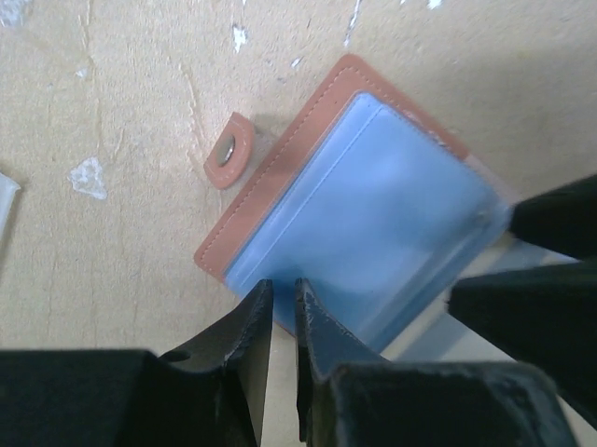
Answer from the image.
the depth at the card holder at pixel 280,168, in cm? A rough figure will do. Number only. 14
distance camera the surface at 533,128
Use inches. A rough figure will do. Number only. 5
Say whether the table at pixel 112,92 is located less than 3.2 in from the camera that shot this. No.
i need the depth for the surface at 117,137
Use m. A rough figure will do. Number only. 0.15
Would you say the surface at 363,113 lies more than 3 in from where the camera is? Yes.
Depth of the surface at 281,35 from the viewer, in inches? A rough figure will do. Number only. 5
